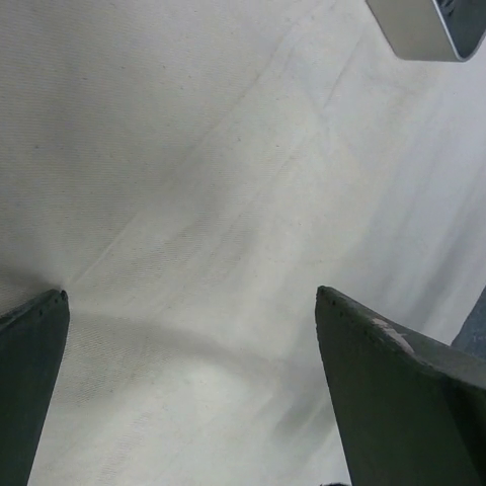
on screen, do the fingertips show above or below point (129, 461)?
Above
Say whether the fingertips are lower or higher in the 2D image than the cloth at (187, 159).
Lower
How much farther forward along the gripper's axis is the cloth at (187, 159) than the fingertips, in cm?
Around 4.3 cm
